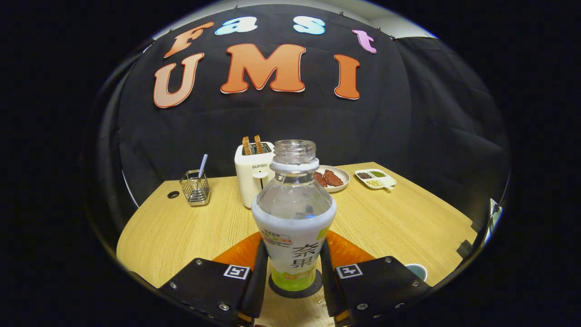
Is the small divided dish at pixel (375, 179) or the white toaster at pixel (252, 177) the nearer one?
white toaster
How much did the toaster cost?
The photo doesn't show the toaster's price, so I can't tell.
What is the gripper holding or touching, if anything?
A clear plastic bottle with a label
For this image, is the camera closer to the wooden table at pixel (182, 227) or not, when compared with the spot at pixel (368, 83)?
Yep
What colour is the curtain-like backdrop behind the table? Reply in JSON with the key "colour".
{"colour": "black"}
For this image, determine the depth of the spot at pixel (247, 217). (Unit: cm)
36.0
